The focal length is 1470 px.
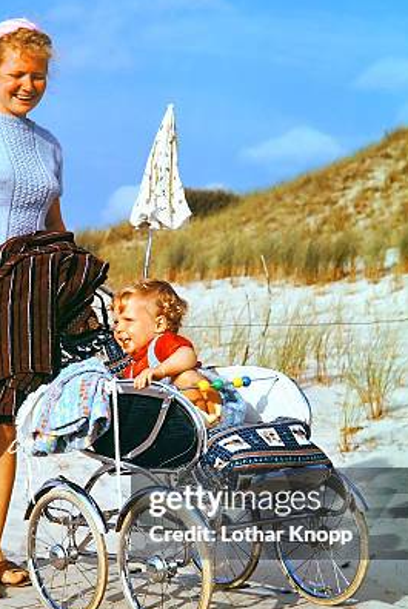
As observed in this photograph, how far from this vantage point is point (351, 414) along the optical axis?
9.42 metres

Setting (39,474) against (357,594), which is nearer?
(357,594)

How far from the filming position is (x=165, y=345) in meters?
5.18

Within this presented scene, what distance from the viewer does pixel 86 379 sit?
500 centimetres

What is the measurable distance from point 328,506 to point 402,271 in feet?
29.0

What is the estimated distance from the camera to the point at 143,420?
502cm

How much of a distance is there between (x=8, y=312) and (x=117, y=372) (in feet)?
1.49

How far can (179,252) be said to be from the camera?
16797 mm

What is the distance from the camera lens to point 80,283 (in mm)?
5248

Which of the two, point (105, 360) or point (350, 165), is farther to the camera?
point (350, 165)

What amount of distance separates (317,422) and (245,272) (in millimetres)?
5868

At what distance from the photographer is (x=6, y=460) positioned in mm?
5677

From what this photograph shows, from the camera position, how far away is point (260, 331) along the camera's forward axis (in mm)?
12039

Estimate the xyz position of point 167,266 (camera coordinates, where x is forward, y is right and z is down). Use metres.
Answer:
(16.32, -0.41, -0.42)

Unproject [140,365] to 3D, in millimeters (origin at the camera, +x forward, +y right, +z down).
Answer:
(5241, -225, 216)

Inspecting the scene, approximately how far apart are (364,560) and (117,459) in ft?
3.07

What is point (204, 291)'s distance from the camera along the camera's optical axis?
14.4 metres

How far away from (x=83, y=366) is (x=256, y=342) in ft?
21.4

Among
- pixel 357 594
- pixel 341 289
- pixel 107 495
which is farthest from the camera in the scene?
pixel 341 289

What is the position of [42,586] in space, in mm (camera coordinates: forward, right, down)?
(5264, -581, 1015)

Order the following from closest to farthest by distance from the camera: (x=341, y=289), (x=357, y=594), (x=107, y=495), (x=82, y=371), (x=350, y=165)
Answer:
(x=82, y=371), (x=357, y=594), (x=107, y=495), (x=341, y=289), (x=350, y=165)

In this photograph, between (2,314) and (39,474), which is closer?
(2,314)

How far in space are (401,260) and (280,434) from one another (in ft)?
30.6
